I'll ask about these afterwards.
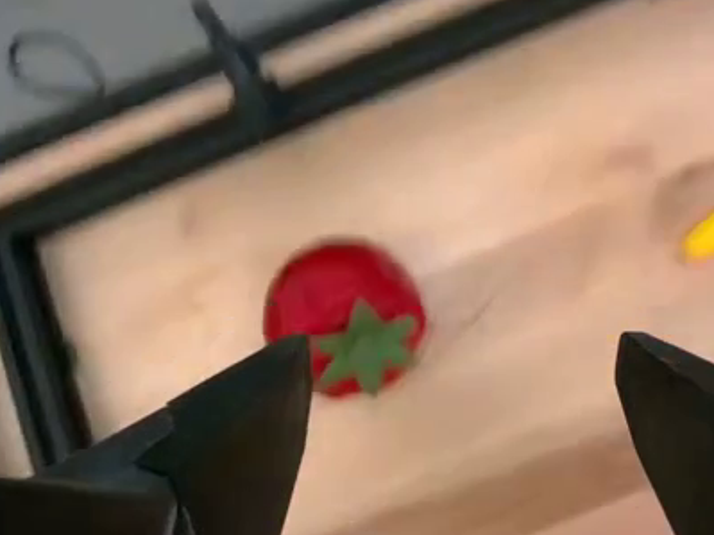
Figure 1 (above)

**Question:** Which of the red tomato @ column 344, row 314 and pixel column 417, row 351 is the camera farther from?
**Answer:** pixel column 417, row 351

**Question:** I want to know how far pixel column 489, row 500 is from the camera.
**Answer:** 10.6 inches

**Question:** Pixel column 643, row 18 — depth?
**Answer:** 11.1 inches

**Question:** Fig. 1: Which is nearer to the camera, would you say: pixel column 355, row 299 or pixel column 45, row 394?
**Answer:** pixel column 355, row 299

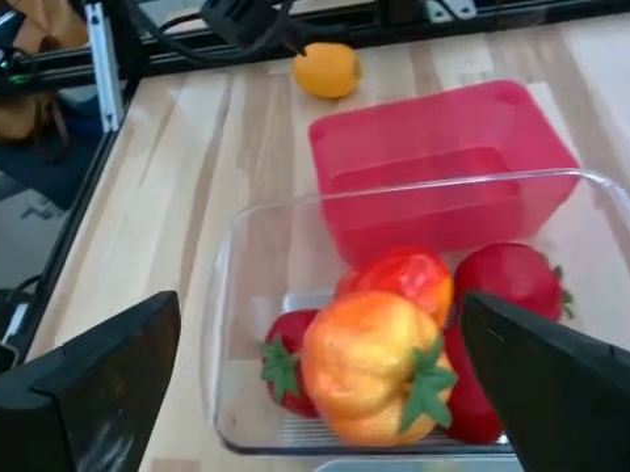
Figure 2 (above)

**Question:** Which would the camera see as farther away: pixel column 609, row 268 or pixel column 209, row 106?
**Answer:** pixel column 209, row 106

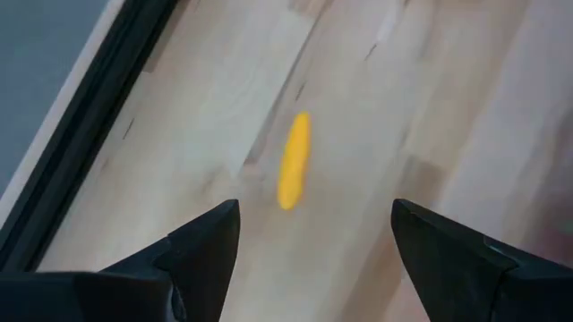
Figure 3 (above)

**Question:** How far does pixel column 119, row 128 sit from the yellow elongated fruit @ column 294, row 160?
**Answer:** 4.9 inches

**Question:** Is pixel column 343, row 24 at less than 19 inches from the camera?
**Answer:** yes

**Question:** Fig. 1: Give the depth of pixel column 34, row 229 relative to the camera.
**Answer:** 12.4 inches

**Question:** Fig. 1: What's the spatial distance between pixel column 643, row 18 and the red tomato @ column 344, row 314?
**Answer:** 8.6 inches

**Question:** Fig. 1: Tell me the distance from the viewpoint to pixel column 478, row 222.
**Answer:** 11.2 inches

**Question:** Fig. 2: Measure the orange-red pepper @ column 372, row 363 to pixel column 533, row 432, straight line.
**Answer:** 4.5 inches

